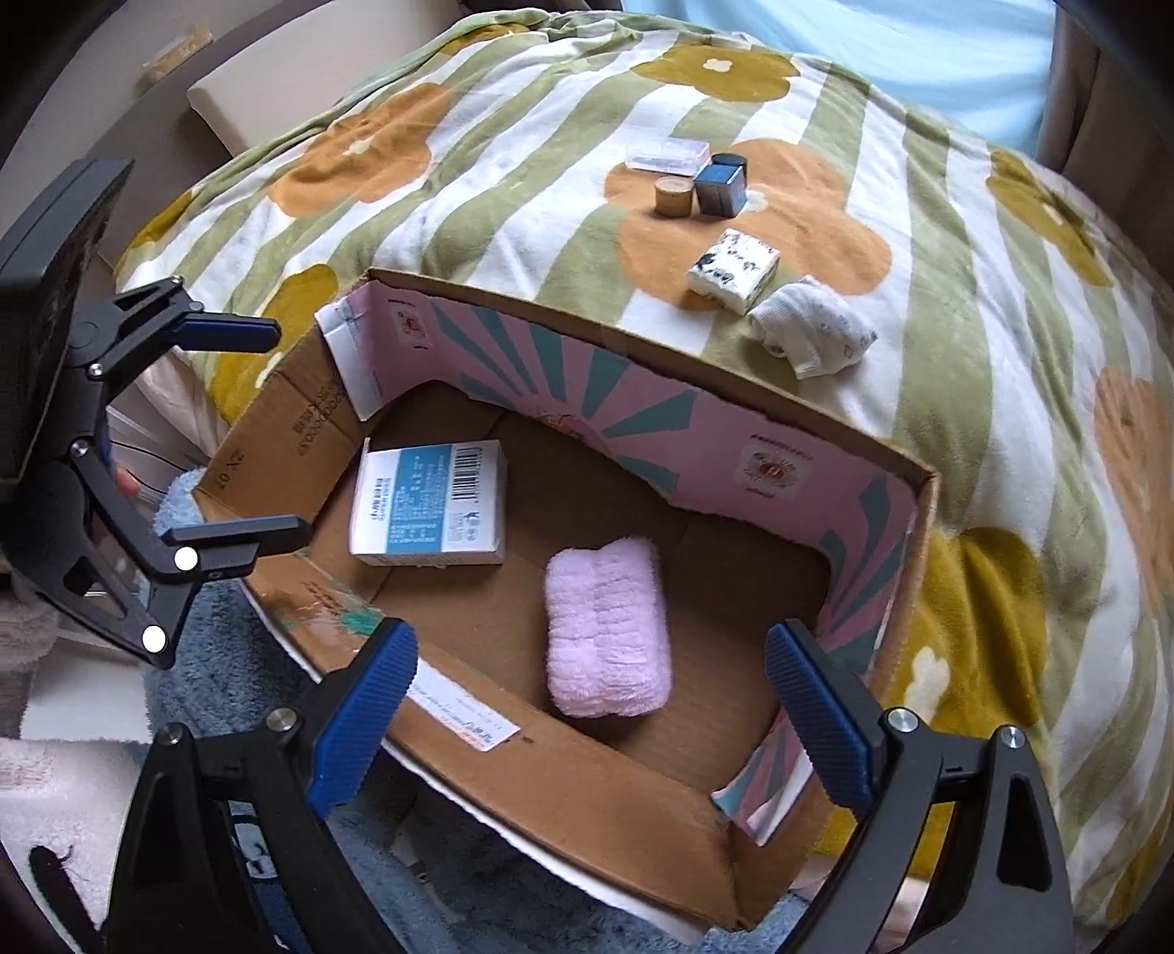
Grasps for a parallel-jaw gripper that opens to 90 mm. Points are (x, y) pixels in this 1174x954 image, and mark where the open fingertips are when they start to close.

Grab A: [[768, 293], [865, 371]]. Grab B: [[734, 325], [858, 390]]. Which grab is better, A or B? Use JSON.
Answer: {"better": "A", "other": "slips"}

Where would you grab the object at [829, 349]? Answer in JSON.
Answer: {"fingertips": [[765, 294], [867, 367]]}

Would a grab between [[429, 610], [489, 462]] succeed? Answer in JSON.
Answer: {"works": false, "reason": "finger_hits_object"}

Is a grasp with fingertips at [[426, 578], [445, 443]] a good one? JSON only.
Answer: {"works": true}

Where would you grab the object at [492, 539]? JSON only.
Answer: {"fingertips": [[418, 581], [436, 442]]}

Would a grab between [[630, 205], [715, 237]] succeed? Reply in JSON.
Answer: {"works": false, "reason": "misses"}

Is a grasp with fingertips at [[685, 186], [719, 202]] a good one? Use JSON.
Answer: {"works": false, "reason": "too_narrow"}

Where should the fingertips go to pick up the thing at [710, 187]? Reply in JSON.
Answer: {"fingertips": [[689, 175], [760, 207]]}

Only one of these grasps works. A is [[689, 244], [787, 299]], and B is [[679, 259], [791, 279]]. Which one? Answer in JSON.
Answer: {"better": "B", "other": "blocked"}

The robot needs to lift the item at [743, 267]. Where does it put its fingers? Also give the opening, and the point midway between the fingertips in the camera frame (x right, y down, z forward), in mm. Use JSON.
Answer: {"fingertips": [[697, 251], [776, 288]], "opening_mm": 66, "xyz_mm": [107, -169, 282]}

